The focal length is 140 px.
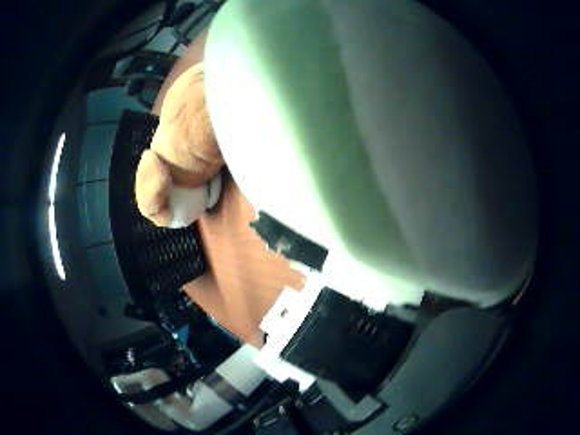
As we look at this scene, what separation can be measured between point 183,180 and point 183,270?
15.6 centimetres

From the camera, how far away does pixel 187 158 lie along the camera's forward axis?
0.281 feet

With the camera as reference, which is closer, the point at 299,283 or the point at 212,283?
the point at 299,283

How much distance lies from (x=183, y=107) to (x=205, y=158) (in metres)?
0.04

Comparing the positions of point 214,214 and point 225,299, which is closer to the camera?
point 214,214

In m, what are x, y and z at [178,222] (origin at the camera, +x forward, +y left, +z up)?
(0.122, 0.117, -0.009)

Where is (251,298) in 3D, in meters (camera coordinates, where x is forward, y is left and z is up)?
(0.161, 0.049, -0.113)

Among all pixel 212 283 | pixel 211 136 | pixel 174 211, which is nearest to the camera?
pixel 211 136

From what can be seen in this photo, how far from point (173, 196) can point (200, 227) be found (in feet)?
0.37

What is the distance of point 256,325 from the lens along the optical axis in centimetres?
17.1

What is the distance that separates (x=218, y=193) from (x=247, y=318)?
0.19m

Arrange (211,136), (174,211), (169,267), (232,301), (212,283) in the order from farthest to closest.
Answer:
(212,283) > (232,301) > (169,267) > (174,211) > (211,136)

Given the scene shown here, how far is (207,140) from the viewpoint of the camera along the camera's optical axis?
0.08 m

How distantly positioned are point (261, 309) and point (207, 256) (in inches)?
4.87

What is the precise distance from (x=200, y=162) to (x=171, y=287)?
19.3cm

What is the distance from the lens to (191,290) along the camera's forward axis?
1.035ft

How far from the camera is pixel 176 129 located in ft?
0.22

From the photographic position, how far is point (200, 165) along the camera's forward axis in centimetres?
9.8

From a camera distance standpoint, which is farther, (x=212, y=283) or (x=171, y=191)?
(x=212, y=283)

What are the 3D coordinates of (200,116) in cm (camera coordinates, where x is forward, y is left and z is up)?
(6.9, 5.9, 6.5)

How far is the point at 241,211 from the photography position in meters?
0.14

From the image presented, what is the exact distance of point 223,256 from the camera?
6.89 inches

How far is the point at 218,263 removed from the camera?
188mm
